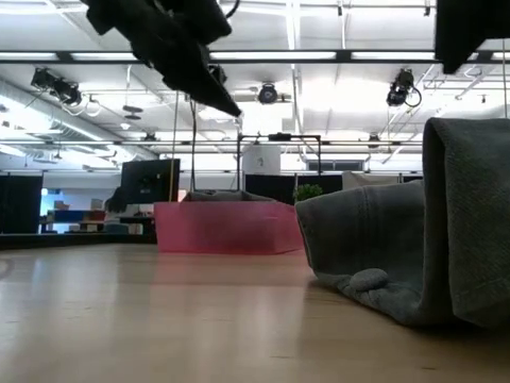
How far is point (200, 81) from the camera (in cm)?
40.9
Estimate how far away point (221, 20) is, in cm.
43.1
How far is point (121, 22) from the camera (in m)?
0.424
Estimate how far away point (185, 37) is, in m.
0.396
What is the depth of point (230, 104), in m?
0.416
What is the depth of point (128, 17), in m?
0.419
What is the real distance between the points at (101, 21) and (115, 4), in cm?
3.5
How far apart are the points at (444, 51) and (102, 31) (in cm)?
42.3
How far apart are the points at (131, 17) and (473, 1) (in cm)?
37.6
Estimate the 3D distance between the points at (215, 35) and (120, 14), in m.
0.112
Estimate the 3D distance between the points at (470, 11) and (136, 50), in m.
0.307
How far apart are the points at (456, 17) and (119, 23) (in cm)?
38.6
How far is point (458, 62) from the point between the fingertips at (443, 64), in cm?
1.5
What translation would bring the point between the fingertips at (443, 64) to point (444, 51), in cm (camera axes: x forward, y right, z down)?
-1.5, -0.5, -0.5
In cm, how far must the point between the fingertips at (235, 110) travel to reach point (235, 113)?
1.7
